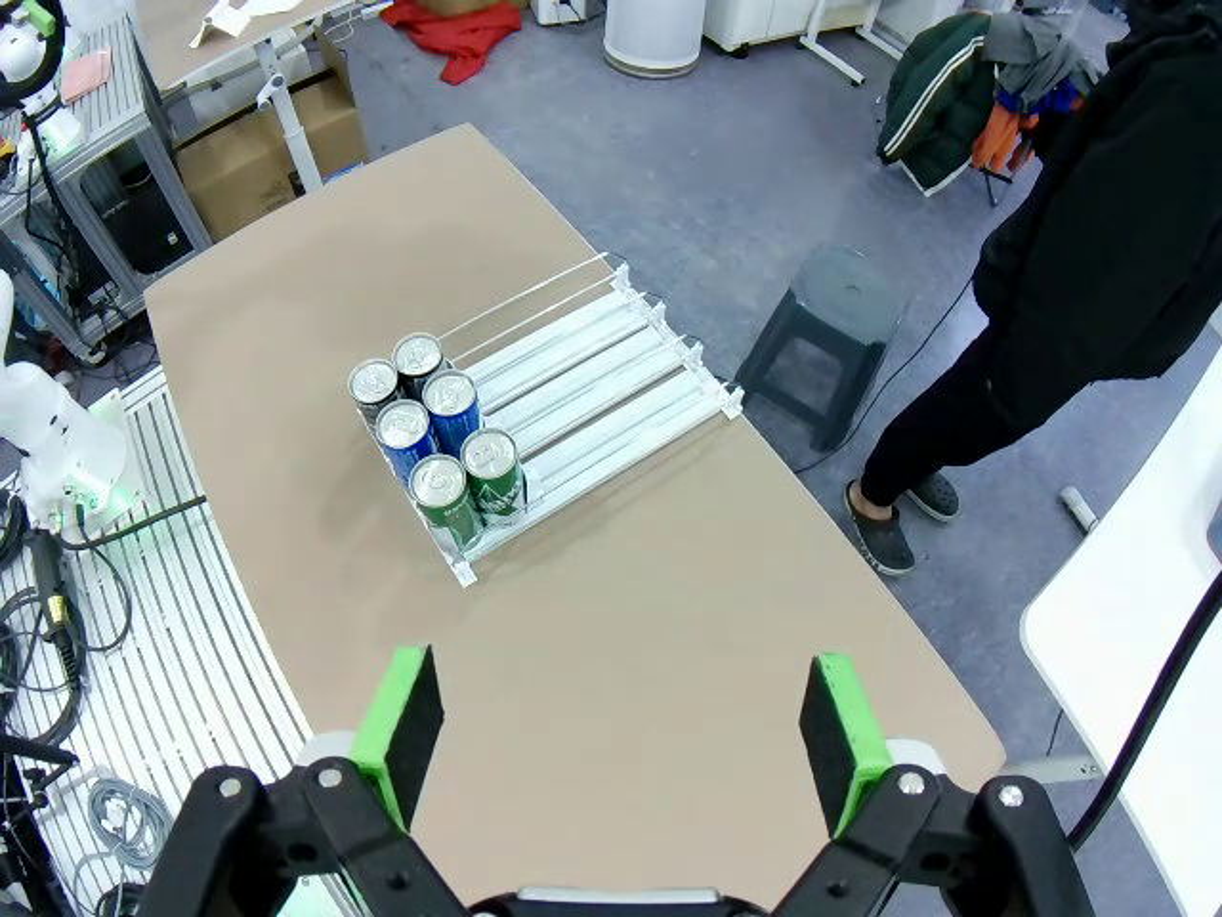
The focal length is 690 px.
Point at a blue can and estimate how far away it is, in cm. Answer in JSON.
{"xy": [451, 402], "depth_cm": 63.3}
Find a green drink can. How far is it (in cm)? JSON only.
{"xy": [489, 453], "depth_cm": 61.3}
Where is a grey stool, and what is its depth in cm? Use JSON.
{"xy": [842, 306], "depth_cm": 146.4}
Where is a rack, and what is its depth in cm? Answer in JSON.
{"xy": [600, 386], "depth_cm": 80.4}
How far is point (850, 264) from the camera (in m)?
1.52
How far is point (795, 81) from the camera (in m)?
2.50
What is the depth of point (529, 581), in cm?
70.8
